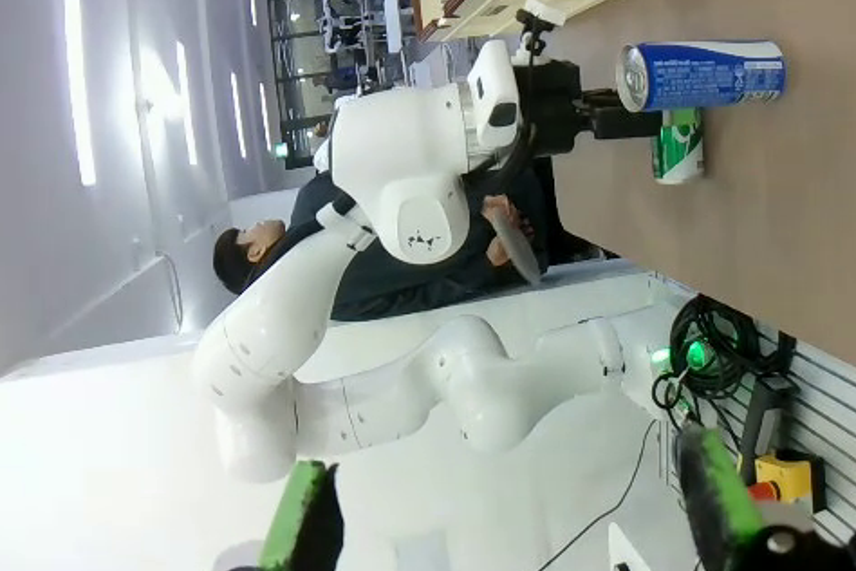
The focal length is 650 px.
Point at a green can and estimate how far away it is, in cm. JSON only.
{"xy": [679, 147], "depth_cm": 61.6}
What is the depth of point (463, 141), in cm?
57.5
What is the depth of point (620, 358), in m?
0.939
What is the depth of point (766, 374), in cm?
78.1
